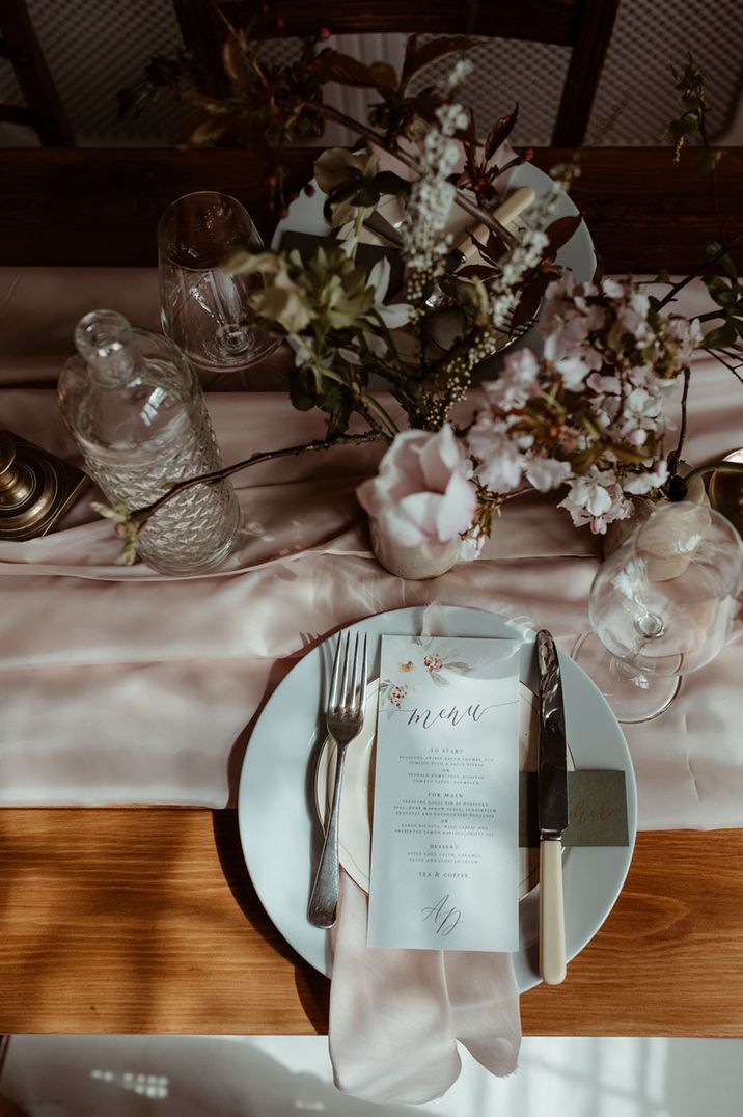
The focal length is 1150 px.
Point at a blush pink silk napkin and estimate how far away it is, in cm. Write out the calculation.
Location: (416, 1004)
Opposite edges: (419, 1101), (425, 608)
Size in pixels = √((425 − 419)² + (1101 − 608)²) = 493 px
True size ≈ 32.1 cm
Depth = focal length × true size ÷ size in pixels = 1150 × 32.1 ÷ 493 = 74.9 cm
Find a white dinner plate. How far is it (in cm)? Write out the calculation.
Location: (299, 823)
Opposite edges: (242, 787), (634, 796)
Size in pixels = √((634 − 242)² + (796 − 787)²) = 392 px
True size ≈ 27.0 cm
Depth = focal length × true size ÷ size in pixels = 1150 × 27.0 ÷ 392 = 79.2 cm
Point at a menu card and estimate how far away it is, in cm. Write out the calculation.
Location: (446, 796)
Opposite edges: (443, 949), (450, 637)
Size in pixels = √((450 − 443)² + (949 − 637)²) = 312 px
True size ≈ 21.2 cm
Depth = focal length × true size ÷ size in pixels = 1150 × 21.2 ÷ 312 = 78.1 cm
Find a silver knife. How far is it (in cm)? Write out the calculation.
Location: (550, 810)
Opposite edges: (543, 629), (553, 984)
Size in pixels = √((553 − 543)² + (984 − 629)²) = 355 px
True size ≈ 23.8 cm
Depth = focal length × true size ÷ size in pixels = 1150 × 23.8 ÷ 355 = 77.1 cm
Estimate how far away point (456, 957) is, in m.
0.76
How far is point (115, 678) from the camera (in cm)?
85.6
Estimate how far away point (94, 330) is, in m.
0.69
